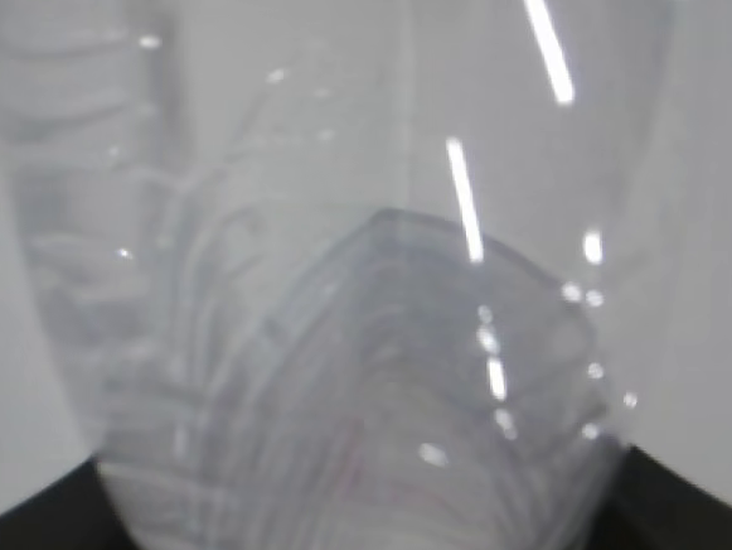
Prompt: What is the depth value of the spot at pixel (5,122)? I need it in cm. Leave out the unit.
Response: 27.2

Prompt: Find the depth of the spot at pixel (30,210). I need it in cm. Leave out the unit.
Response: 28.0

Prompt: Please identify which of the spot at pixel (30,447) and the spot at pixel (727,319) is nearest the camera.
Response: spot at pixel (727,319)

Prompt: Depth reading at the spot at pixel (4,332)? I need it in cm. Leave out the unit.
Response: 29.9

Prompt: Compute the depth of the spot at pixel (29,208) in camera coordinates. I need it in cm. Leave out the unit.
Response: 28.0

Prompt: distance from camera to the spot at pixel (102,167)? I need it in cm. Leave out the unit.
Response: 27.7

